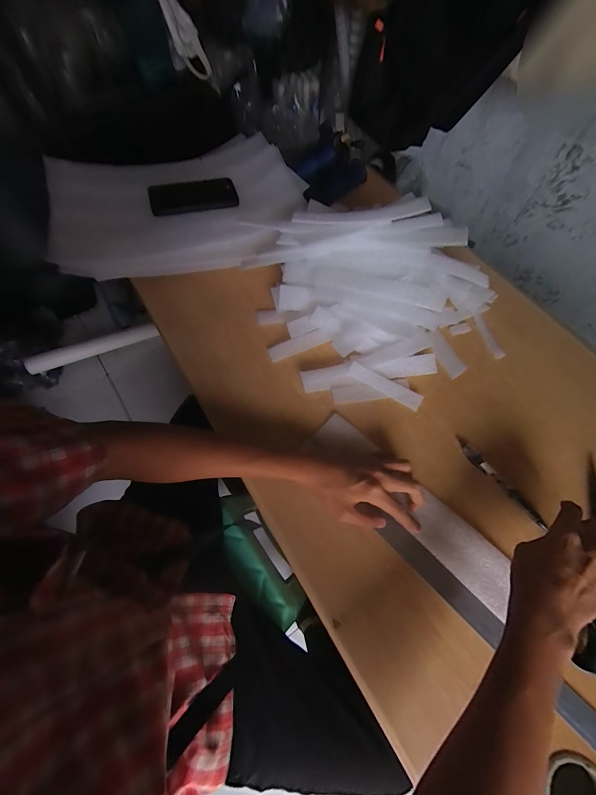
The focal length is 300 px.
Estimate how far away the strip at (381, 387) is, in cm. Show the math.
Edges: (348, 367), (420, 404)
Actual size across the view ≈ 11.9 cm
Apparent size = √((420 − 348)² + (404 − 367)²) = 81 px
Distance = focal length × actual size ÷ apparent size = 300 × 11.9 ÷ 81 = 44.1 cm
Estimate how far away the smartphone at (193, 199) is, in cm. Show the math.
Edges: (149, 202), (236, 191)
Actual size across the view ≈ 15.7 cm
Apparent size = √((236 − 149)² + (202 − 191)²) = 88 px
Distance = focal length × actual size ÷ apparent size = 300 × 15.7 ÷ 88 = 53.5 cm
